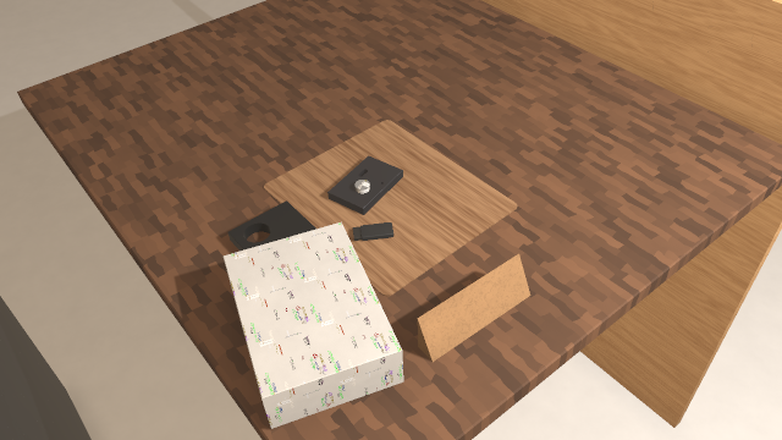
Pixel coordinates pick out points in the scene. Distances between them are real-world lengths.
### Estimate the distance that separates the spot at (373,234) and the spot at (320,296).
16.2 cm

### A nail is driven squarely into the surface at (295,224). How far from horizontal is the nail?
90 deg

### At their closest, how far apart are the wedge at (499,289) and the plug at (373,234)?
15.2 cm

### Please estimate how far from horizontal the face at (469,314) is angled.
63 deg

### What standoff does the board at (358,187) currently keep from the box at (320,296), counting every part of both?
7.5 cm

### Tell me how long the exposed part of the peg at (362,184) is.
0.8 cm

